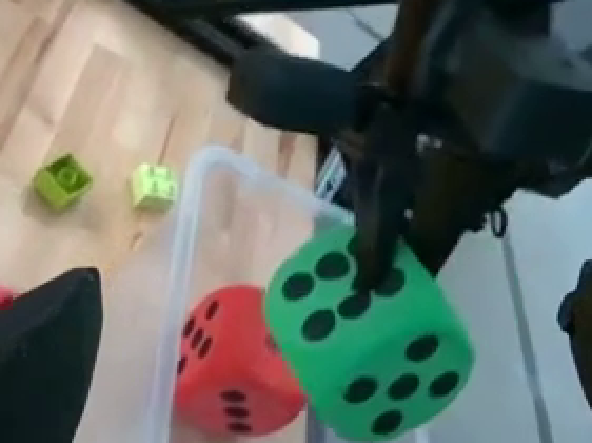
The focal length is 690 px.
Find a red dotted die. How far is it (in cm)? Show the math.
Position in the image: (232, 368)
Endpoints: (197, 302), (251, 436)
Size in the image = √((251 - 197)² + (436 - 302)²) = 144 px
True size ≈ 10.0 cm
Depth = focal length · true size / size in the image = 690 · 10.0 / 144 = 47.9 cm
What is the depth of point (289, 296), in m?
0.325
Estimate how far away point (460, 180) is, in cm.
30.6
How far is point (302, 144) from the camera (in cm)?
77.7
